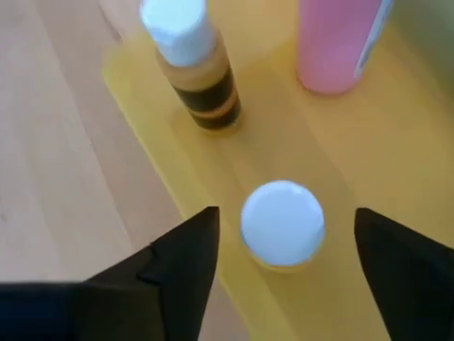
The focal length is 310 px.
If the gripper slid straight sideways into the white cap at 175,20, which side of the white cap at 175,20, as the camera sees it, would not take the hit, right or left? left
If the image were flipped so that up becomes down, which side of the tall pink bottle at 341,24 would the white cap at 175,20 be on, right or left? left
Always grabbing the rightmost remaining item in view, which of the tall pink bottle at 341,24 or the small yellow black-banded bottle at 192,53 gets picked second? the small yellow black-banded bottle
